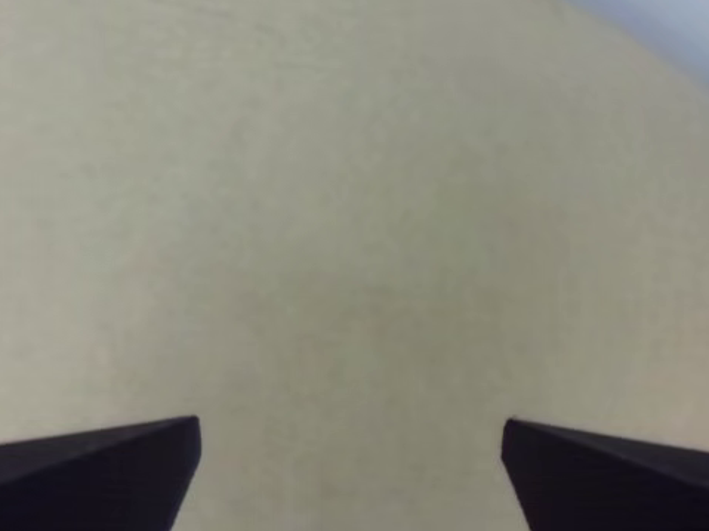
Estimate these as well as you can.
estimated depth of the spot at pixel (243, 371) (meters): 0.235
the spot at pixel (307, 88) camera range (meters): 0.291
the spot at pixel (629, 184) range from camera (meters): 0.373
distance camera to the spot at pixel (523, 268) (meters): 0.308
Euclidean the spot at pixel (539, 516)–the spot at pixel (243, 371) (meters): 0.173
